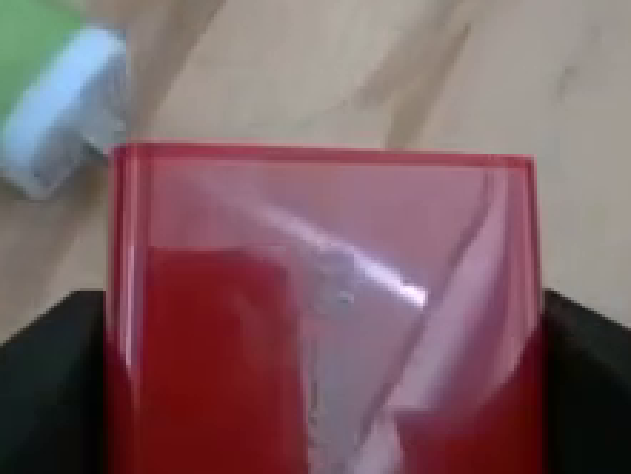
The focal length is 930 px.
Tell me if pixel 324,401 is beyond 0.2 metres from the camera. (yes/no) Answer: no
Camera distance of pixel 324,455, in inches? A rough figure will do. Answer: around 3 inches
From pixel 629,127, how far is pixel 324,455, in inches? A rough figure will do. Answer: around 5 inches
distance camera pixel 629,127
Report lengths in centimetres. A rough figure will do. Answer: around 19 centimetres
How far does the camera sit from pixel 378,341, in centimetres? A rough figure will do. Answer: around 9 centimetres
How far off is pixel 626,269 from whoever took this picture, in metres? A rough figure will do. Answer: around 0.18 metres
